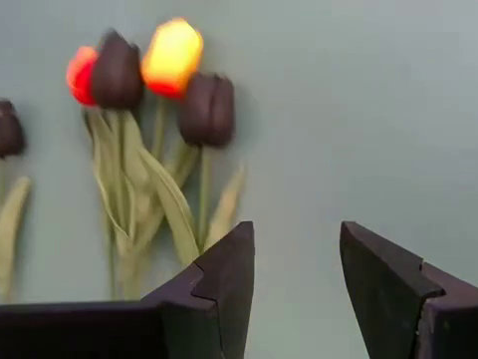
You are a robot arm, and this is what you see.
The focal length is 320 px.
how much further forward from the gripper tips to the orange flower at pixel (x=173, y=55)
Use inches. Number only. 4.2
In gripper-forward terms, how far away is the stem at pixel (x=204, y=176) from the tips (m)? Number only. 0.099
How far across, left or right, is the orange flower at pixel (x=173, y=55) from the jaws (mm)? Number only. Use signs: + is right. -70
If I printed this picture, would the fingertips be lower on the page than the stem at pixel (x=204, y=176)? yes
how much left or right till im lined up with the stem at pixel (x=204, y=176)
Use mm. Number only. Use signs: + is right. -56
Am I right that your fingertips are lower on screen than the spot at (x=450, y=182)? yes
